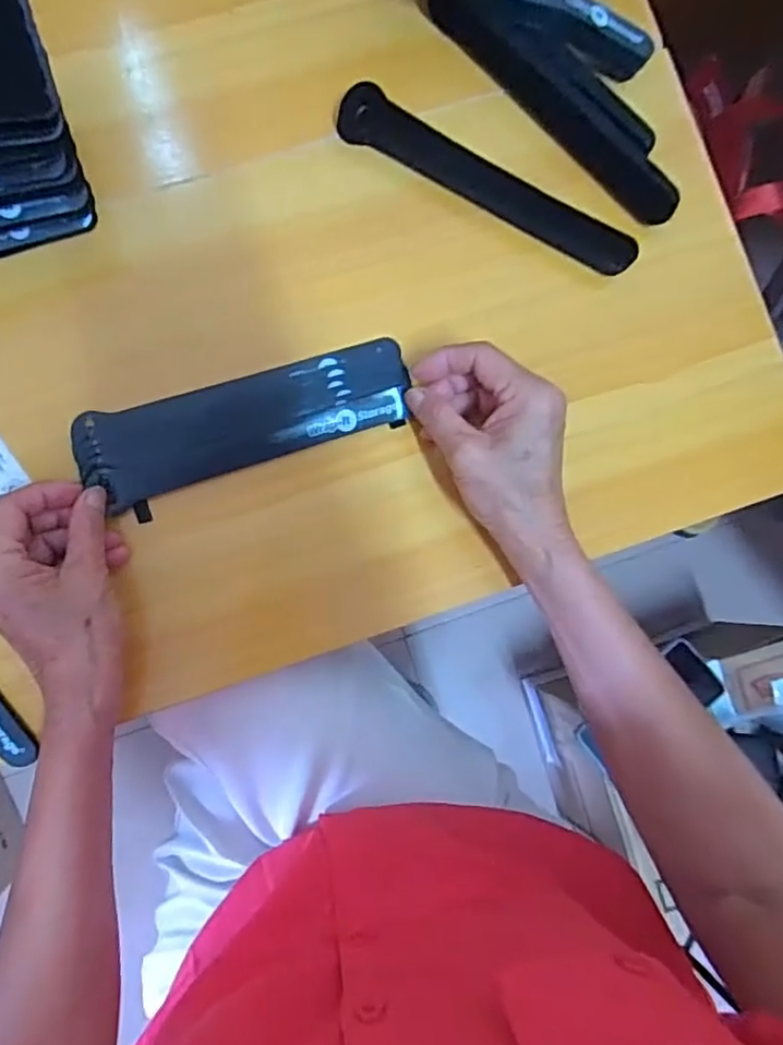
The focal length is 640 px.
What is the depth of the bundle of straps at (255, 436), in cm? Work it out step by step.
Edge pixels: (77, 474), (407, 391)
Physical size ≈ 20.2 cm
Apparent size = √((407 − 77)² + (474 − 391)²) = 340 px
Distance from the camera = focal length × physical size ÷ apparent size = 640 × 20.2 ÷ 340 = 38.0 cm
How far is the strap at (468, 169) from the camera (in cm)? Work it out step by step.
Edge pixels: (341, 101), (624, 271)
Physical size ≈ 20.9 cm
Apparent size = √((624 − 341)² + (271 − 101)²) = 330 px
Distance from the camera = focal length × physical size ÷ apparent size = 640 × 20.9 ÷ 330 = 40.5 cm
